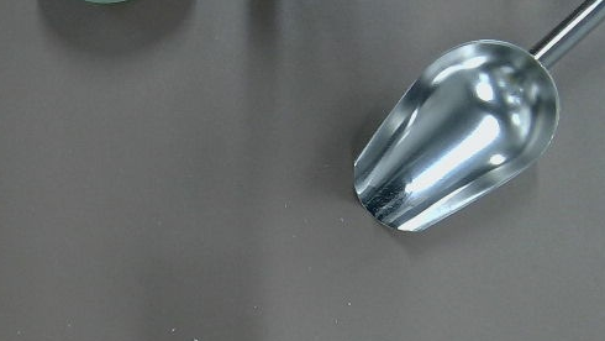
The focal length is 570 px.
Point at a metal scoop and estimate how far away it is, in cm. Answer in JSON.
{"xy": [478, 117], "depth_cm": 41.2}
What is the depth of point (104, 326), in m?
0.443
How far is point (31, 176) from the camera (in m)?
0.464
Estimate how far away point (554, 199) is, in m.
0.421
